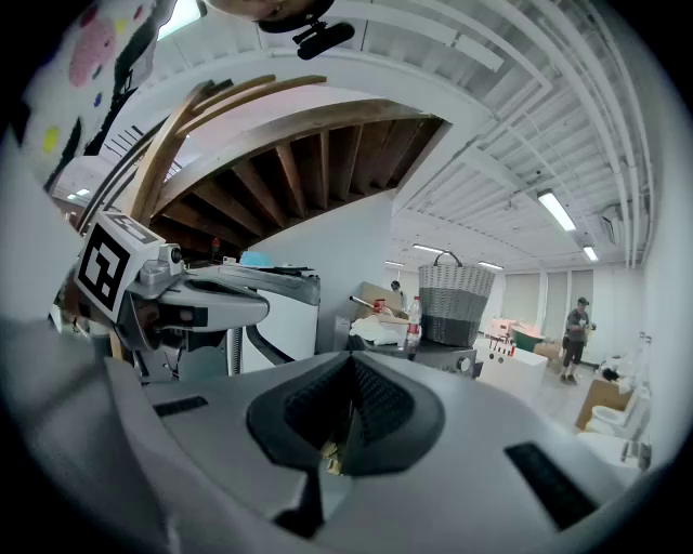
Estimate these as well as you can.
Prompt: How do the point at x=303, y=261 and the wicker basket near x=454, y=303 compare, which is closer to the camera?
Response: the wicker basket near x=454, y=303

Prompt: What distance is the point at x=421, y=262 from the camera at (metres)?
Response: 5.10 m

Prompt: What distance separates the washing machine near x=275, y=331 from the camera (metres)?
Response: 0.60 m

